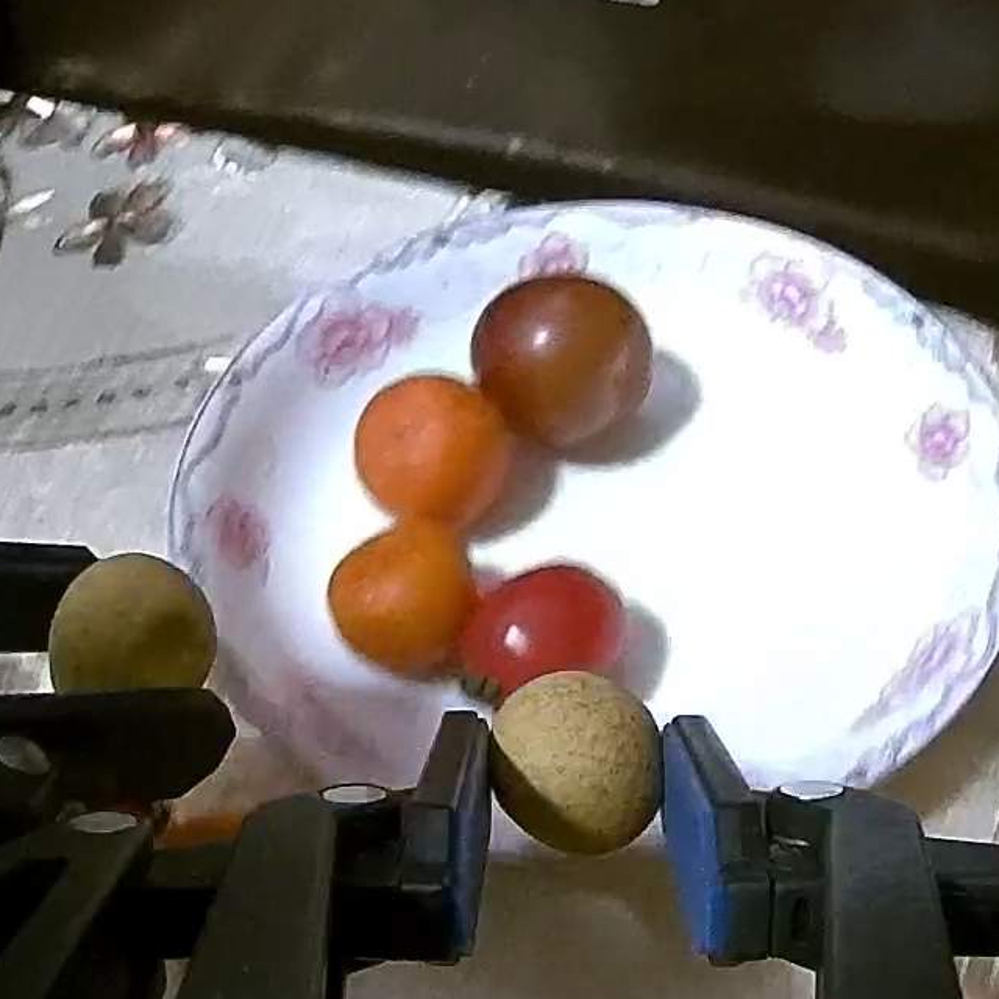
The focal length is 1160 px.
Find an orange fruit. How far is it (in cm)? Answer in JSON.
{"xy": [431, 444], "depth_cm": 24.4}
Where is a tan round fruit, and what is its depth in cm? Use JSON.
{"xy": [579, 746], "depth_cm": 14.0}
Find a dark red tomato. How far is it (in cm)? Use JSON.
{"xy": [553, 620], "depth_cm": 21.4}
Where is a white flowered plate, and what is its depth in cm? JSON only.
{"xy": [804, 522], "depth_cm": 25.8}
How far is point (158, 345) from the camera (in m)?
0.31
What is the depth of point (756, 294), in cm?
29.0
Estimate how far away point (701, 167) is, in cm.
32.3
